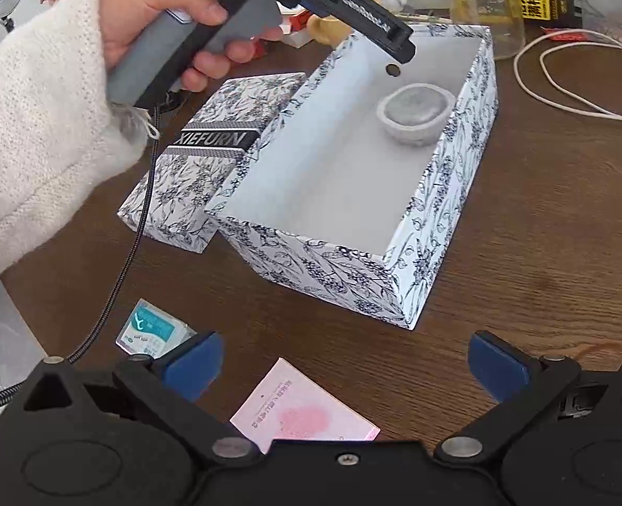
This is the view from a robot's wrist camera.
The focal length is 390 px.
depth at pixel (168, 14) (inches):
7.5
pixel (180, 229) depth (inches):
16.7
pixel (548, 180) camera depth (inches):
12.1
pixel (540, 249) depth (inches):
11.0
distance camera to pixel (619, 25) (inches):
12.5
lens-to-pixel (463, 165) distance (inches):
12.3
